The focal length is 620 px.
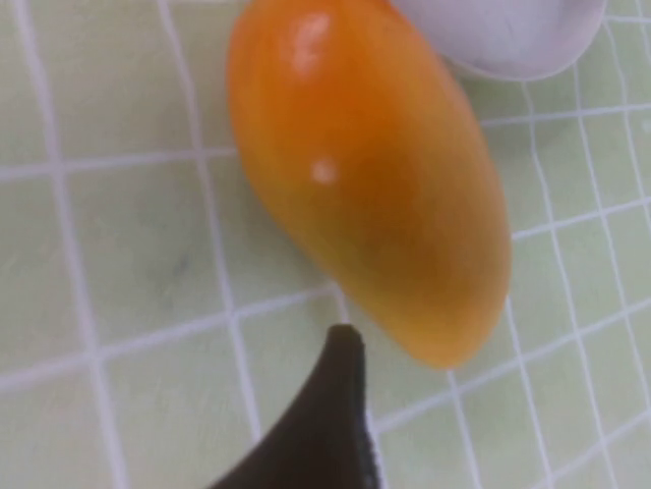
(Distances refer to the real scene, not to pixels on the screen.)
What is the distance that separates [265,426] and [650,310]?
0.226m

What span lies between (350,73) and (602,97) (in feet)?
0.698

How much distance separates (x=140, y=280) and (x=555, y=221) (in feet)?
0.642

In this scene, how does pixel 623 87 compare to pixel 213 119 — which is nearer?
pixel 213 119

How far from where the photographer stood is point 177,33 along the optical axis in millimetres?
195

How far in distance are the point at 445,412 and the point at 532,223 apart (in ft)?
0.322

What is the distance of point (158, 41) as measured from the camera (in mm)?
192

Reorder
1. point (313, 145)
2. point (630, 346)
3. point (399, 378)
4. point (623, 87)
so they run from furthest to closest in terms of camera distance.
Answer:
point (623, 87)
point (630, 346)
point (399, 378)
point (313, 145)

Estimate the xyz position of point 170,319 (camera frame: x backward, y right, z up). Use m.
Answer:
(-0.181, -0.045, -0.018)

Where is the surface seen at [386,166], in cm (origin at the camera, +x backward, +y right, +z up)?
(-16.5, 1.7, 2.4)

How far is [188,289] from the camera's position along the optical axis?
185 mm

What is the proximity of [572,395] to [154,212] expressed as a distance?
20.0 cm

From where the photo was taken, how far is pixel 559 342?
277mm

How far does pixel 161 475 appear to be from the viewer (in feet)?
0.569

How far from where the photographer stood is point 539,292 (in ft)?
0.901

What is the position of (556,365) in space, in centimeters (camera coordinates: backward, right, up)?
(-27.4, 10.3, -4.7)

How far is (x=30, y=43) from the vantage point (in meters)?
0.171

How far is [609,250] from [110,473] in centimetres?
25.2

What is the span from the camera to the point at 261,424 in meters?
0.192

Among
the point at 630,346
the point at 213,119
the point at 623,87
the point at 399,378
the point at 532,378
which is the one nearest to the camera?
the point at 213,119

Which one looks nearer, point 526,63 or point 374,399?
point 374,399

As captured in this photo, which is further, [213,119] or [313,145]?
[213,119]

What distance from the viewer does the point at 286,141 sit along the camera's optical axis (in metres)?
0.162
